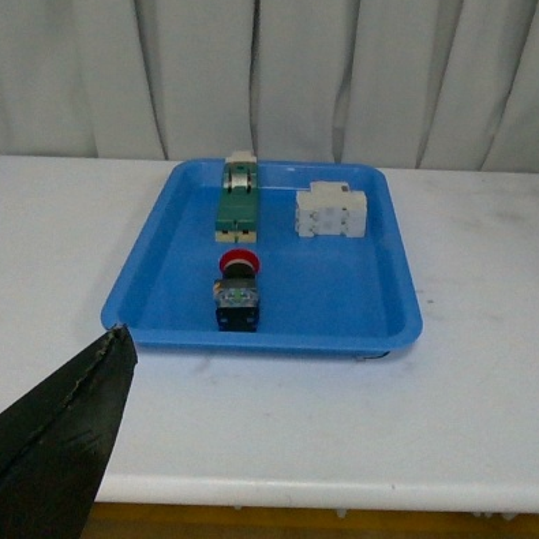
- Check this for me: is the white connector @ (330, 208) narrower than 4 cm?
(a) Yes (b) No
- (b) No
- With respect to the picture, does the blue tray @ (337, 294) head down or up to reach the white connector?
(a) down (b) up
- (b) up
